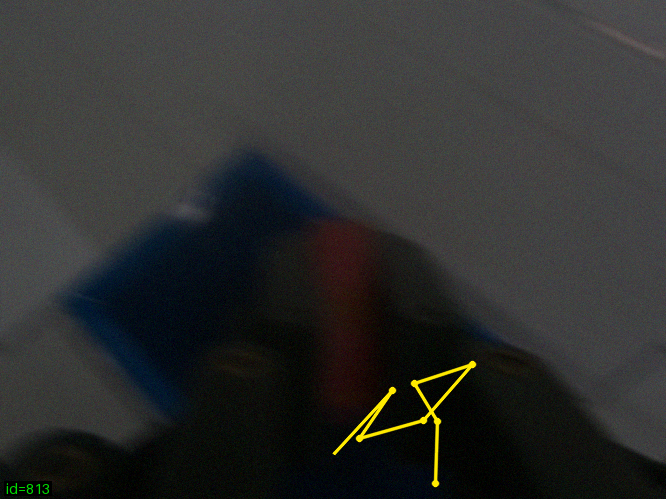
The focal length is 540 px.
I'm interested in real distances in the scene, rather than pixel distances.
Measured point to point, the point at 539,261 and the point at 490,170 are 40mm apart.
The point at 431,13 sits 244mm from the camera.
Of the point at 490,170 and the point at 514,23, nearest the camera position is the point at 490,170.
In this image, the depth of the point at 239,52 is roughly 235mm.
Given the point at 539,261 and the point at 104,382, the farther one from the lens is the point at 539,261.
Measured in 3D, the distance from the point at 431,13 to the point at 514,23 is 37mm.
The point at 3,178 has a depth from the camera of 198mm.
